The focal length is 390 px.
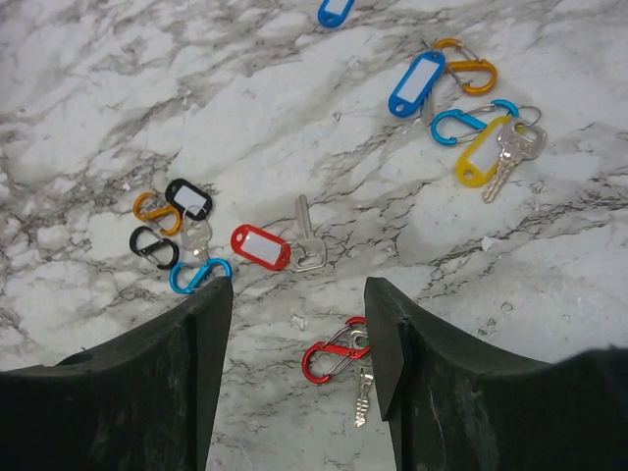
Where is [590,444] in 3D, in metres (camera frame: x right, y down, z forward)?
(0.026, 0.019, 0.036)

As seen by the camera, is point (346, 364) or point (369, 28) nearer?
point (346, 364)

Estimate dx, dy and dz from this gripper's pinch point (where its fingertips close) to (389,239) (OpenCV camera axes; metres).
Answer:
(0.052, -0.017, 0.090)

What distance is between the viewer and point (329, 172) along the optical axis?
0.27m

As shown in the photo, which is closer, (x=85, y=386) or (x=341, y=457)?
(x=85, y=386)

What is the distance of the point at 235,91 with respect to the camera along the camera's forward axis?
12.23 inches

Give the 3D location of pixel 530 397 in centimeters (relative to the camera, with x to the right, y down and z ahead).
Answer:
(2.5, 1.9, 4.5)

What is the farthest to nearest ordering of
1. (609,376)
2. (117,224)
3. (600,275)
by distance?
1. (117,224)
2. (600,275)
3. (609,376)

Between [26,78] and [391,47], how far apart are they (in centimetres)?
39.1

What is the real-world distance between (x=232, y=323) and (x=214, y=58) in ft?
0.73

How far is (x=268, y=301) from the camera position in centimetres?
25.4

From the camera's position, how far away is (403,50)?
271 mm

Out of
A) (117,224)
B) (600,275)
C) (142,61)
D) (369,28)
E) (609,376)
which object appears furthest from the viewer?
(142,61)

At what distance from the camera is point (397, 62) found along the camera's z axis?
0.27 m

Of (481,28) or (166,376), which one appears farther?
(481,28)

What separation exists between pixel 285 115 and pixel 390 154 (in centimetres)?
8.8

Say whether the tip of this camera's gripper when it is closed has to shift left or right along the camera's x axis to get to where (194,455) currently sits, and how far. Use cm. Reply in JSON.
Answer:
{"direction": "left", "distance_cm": 2.5}

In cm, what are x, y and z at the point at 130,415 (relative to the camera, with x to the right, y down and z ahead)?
(-3.2, 3.0, 6.5)

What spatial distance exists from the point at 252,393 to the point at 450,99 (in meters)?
0.23

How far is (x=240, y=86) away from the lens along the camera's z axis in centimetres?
31.0

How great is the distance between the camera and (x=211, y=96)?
1.041 feet

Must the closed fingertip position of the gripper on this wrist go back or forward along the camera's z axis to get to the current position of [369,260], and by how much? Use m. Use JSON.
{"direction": "forward", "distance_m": 0.091}

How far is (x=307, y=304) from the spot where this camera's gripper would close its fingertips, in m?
0.10

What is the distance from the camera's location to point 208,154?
0.30 m

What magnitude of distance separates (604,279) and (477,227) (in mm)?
68

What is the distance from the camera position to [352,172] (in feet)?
0.85

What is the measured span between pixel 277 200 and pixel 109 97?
21.4 centimetres
